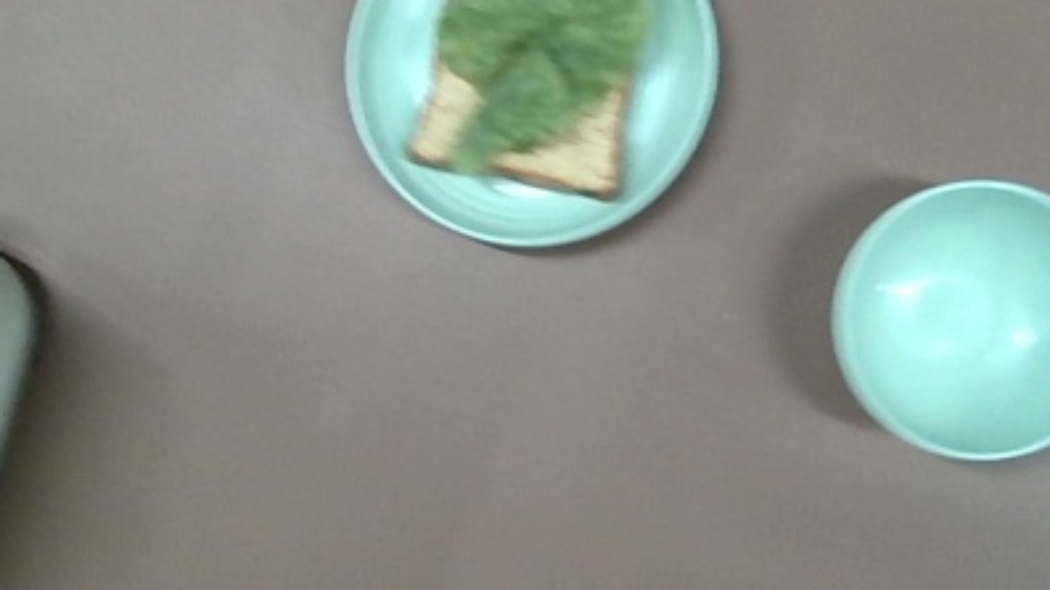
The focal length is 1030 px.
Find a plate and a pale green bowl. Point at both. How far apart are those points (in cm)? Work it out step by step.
Plate: at (392, 35), depth ≈ 57.2 cm
Pale green bowl: at (979, 321), depth ≈ 53.5 cm
Difference in the image plane ≈ 35.1 cm
Depth difference = 57.2 - 53.5 = 3.7 cm
Distance = √(difference in the image plane² + depth difference²) = √(35.1² + 3.7²) = 35.3 cm
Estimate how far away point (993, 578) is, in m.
0.542
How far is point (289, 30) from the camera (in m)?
0.593
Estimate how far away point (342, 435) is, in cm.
58.5
